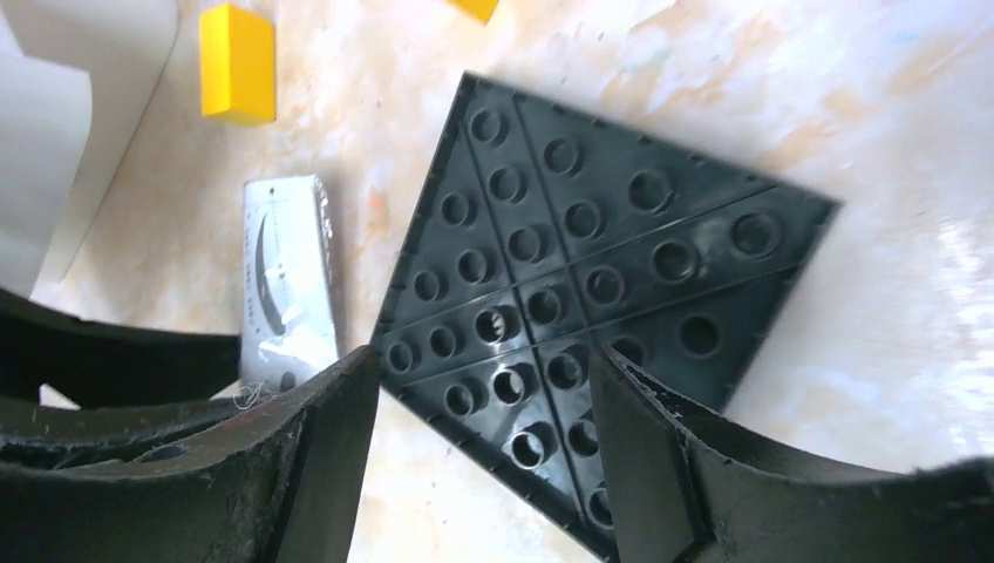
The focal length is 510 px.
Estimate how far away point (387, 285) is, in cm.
22.4
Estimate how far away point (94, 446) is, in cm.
15.6
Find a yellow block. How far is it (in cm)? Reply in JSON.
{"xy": [236, 32], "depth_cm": 23.9}
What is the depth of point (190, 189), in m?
0.304
